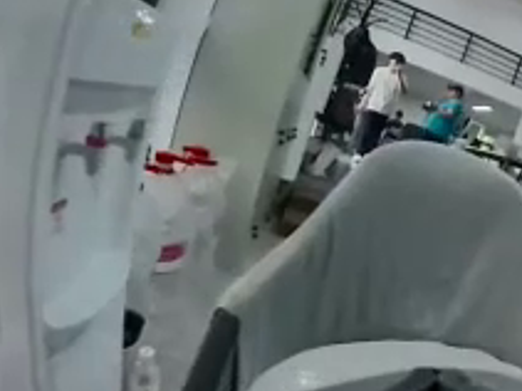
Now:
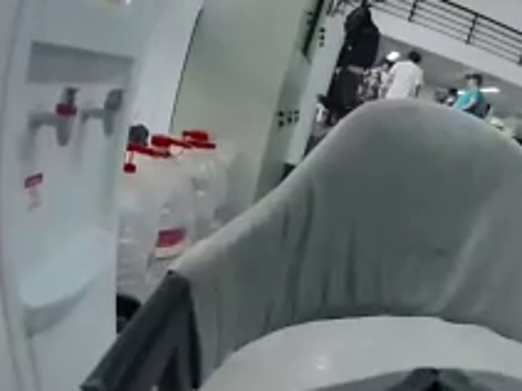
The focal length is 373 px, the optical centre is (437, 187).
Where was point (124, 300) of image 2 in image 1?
[131, 316]
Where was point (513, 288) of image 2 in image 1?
[509, 315]
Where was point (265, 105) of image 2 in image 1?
[267, 123]
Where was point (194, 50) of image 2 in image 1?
[198, 67]
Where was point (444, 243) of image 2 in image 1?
[447, 274]
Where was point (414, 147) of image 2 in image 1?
[423, 187]
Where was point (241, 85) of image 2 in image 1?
[243, 103]
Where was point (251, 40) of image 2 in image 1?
[254, 60]
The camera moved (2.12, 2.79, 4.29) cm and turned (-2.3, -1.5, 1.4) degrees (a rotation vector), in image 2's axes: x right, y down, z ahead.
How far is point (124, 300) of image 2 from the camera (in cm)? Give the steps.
Same point in image 1: (131, 316)
Lens distortion: too large to triangulate
Depth ≈ 70.8 cm
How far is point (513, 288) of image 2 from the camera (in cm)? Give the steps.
Same point in image 1: (509, 315)
Lens distortion: small
Corrected for the turn = (509, 315) rotated by (2.3, 1.5, -1.4) degrees = (521, 297)
Shift in y = 297 − 288 = 9 px, too small to triangulate
Depth ≈ 47.1 cm
